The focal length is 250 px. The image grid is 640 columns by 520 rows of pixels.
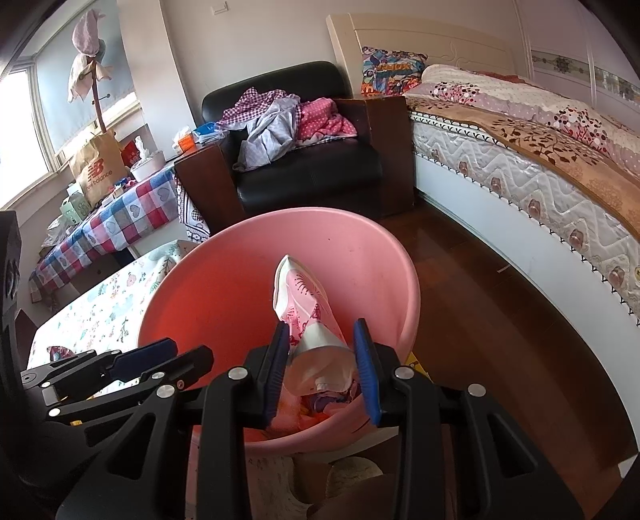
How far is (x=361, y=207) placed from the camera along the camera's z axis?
98.3 cm

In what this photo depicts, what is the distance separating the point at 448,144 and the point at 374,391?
87.8 centimetres

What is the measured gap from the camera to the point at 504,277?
0.676m

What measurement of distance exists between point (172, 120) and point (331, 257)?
1.396 m

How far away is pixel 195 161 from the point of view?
0.711m

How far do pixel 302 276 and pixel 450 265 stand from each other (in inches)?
30.79

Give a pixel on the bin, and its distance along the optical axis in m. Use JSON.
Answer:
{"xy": [280, 216], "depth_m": 0.245}

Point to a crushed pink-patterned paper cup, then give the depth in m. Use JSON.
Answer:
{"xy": [307, 316], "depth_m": 0.125}

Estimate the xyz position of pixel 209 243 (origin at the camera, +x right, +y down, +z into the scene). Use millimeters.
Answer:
(-115, -21, 235)

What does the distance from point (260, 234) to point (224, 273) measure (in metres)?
0.056

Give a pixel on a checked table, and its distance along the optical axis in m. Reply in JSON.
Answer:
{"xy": [112, 223], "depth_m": 0.728}

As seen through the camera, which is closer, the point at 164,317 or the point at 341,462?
the point at 164,317

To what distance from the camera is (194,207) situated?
784mm

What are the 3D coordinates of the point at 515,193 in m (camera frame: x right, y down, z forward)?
(0.538, -0.196, 0.504)

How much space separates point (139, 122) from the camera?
102.7 cm

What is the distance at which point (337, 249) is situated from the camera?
0.797ft

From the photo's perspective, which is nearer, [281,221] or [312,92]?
[281,221]

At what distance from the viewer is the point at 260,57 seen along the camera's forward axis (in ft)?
3.350

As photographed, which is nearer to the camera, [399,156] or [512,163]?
[512,163]

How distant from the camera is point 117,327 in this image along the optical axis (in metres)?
0.228
